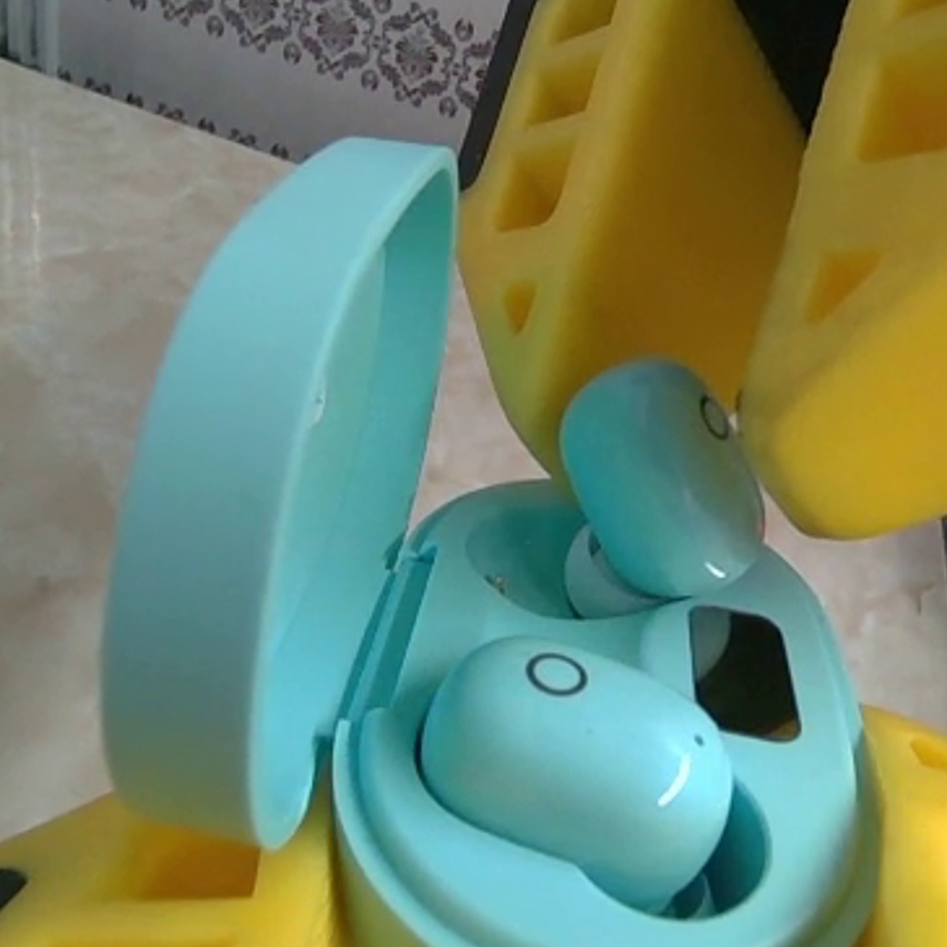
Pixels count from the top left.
If the earbud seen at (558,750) stays put, which way does the light blue charging case seen at (264,680) go to reach it, right or left?
Answer: Right
With the gripper camera view in mind, would the earbud be narrower than 0.9 inches? True or false?
Answer: True
